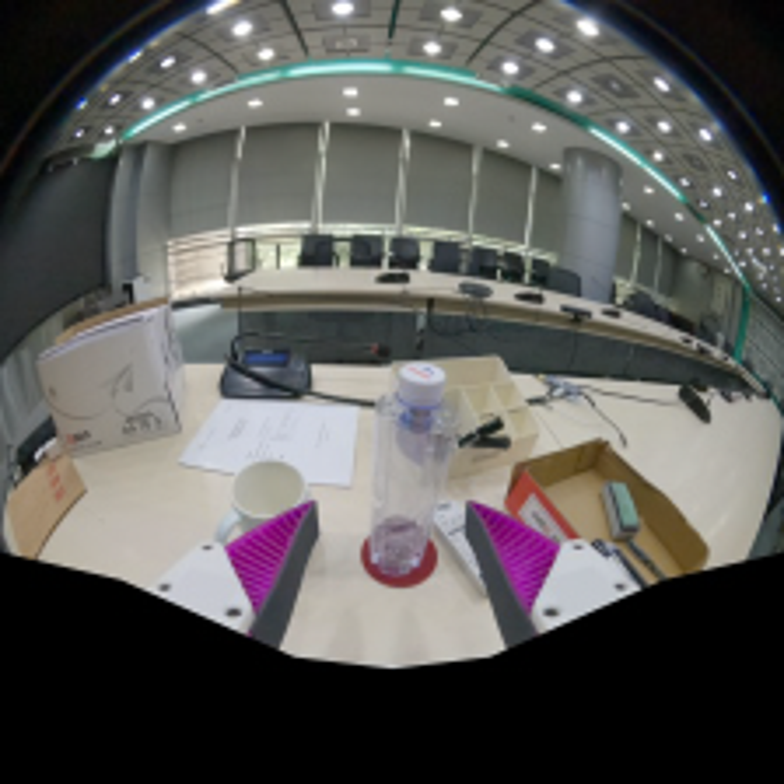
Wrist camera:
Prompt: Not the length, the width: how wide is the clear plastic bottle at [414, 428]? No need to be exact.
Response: About 2 in

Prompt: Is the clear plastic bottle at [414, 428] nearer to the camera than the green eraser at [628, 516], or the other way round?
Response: The clear plastic bottle

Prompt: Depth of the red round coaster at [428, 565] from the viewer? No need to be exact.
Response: About 12 in

